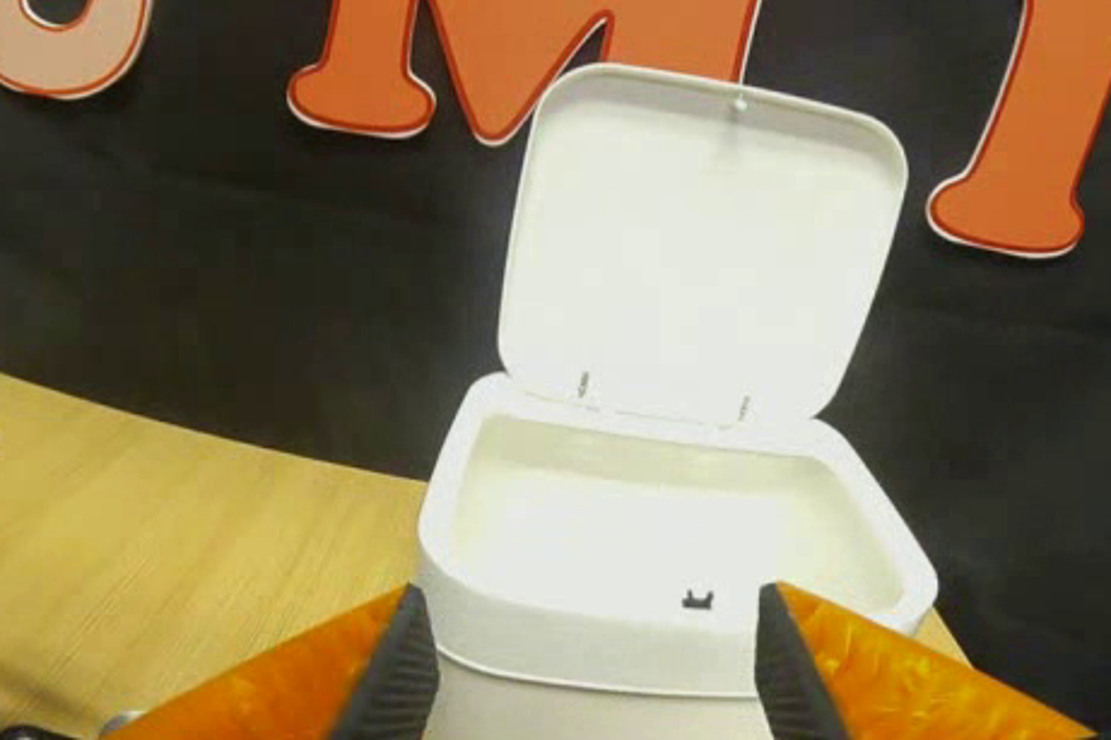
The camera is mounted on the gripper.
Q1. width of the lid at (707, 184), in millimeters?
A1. 187

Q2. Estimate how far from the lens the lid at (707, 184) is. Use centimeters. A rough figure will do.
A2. 36

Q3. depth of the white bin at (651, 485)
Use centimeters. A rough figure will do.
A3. 42

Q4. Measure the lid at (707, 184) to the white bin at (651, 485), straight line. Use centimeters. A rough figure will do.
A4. 19

